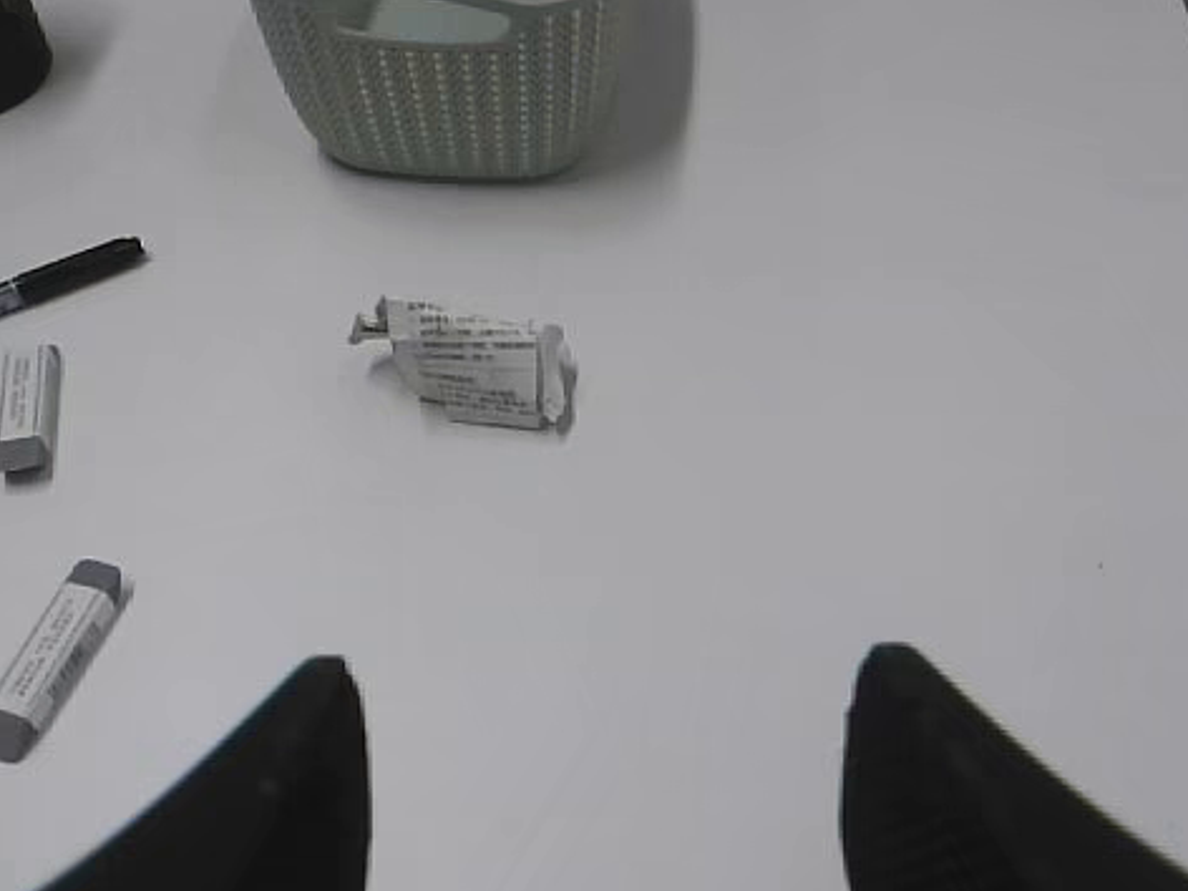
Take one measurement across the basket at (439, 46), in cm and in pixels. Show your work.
Physical size ~ 13.3 cm
Edge pixels: (270, 56), (610, 56)
Size in the image = 610 - 270 = 340 px
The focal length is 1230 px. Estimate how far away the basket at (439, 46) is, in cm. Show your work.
Distance from the camera = focal length * physical size / size in the image = 1230 * 13.3 / 340 = 48.1 cm
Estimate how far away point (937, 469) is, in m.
0.438
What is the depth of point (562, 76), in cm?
48.4
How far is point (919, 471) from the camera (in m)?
0.438
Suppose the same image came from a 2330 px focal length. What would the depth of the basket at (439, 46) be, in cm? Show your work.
Distance from the camera = focal length * physical size / size in the image = 2330 * 13.3 / 340 = 91.1 cm
